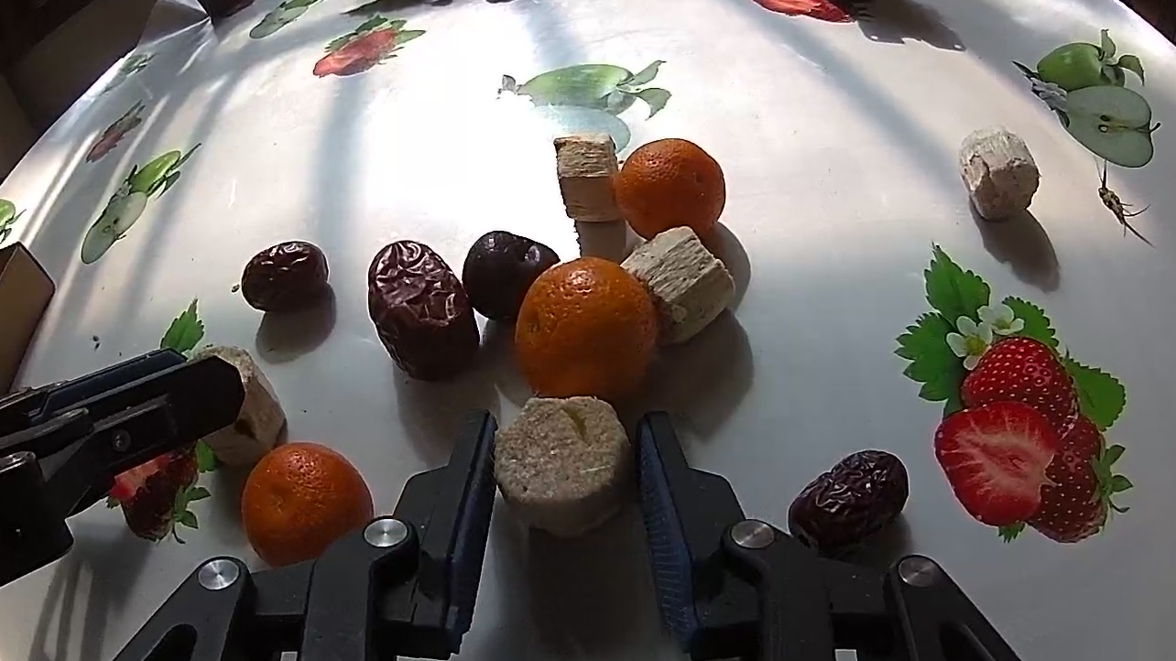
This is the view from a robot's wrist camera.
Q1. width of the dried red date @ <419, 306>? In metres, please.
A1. Approximately 0.024 metres

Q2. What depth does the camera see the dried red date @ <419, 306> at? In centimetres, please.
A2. Approximately 13.5 centimetres

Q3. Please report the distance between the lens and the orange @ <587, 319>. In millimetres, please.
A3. Approximately 116 millimetres

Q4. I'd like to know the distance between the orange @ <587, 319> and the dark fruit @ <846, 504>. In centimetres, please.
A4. Approximately 6.6 centimetres

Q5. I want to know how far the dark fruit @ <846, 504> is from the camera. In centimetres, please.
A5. Approximately 9.5 centimetres

